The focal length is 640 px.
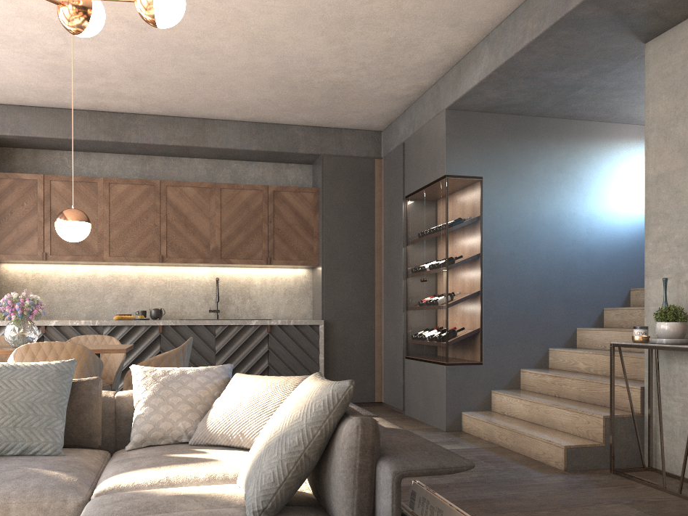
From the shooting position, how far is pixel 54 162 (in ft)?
22.5

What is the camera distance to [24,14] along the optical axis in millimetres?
4542

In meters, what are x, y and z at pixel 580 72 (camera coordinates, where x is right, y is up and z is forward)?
(1.72, 1.34, 4.85)

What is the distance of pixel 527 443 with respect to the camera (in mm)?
4391

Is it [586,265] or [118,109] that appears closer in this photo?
[586,265]

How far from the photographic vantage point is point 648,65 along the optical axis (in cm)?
433

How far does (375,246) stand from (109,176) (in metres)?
2.97

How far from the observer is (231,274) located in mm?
7222

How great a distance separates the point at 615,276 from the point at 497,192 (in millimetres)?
1387

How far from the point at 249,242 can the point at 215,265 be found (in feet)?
1.62

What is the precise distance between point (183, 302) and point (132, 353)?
923 millimetres

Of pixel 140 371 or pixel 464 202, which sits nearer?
pixel 140 371

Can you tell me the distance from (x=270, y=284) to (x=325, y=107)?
2.06m

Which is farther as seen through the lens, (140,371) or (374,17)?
(374,17)

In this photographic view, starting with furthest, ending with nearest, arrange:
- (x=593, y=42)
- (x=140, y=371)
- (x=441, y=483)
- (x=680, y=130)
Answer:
1. (x=593, y=42)
2. (x=680, y=130)
3. (x=441, y=483)
4. (x=140, y=371)

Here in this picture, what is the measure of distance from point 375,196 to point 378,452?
5.57 meters

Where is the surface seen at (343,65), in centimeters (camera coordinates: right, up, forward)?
(0, 158, 548)

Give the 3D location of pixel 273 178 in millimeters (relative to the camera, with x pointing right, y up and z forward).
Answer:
(-802, 905, 7449)

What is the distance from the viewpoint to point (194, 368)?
319cm

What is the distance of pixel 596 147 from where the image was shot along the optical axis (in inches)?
236

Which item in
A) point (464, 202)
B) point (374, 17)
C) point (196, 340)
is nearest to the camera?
point (374, 17)

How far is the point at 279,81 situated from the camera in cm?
582

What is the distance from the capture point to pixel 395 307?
6.67 meters
